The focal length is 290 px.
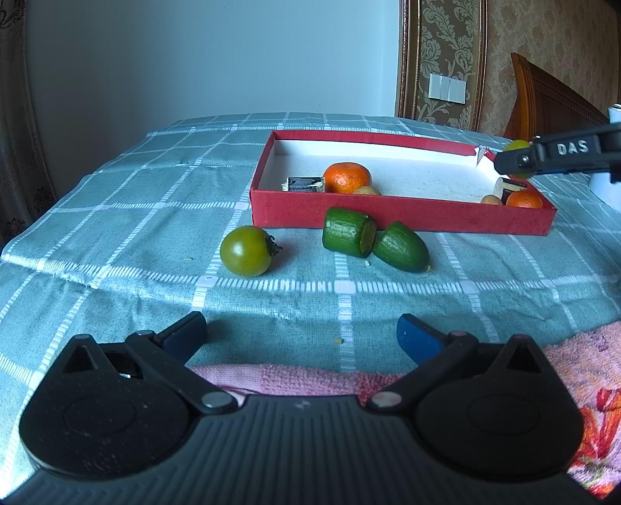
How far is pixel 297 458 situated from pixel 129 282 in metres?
0.18

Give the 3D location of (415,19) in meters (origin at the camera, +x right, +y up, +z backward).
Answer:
(0.355, 0.710, -0.646)

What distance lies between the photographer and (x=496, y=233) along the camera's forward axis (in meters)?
0.23

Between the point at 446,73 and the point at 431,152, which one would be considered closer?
the point at 431,152

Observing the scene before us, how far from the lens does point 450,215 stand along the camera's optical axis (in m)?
0.22

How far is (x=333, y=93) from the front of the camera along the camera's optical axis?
834 millimetres

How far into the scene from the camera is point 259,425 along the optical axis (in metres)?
0.05

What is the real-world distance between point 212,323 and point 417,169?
1.021 feet

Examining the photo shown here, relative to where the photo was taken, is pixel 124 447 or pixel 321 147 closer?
pixel 124 447

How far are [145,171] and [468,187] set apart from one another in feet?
1.41

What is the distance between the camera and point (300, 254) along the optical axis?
207 millimetres

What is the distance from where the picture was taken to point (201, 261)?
20.2 cm

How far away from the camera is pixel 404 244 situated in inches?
7.22

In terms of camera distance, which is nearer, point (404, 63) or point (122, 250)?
point (122, 250)

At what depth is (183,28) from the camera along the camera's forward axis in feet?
2.02

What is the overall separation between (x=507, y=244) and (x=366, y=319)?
173 millimetres

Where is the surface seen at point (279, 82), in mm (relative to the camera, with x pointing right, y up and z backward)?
(-70, 500, -781)
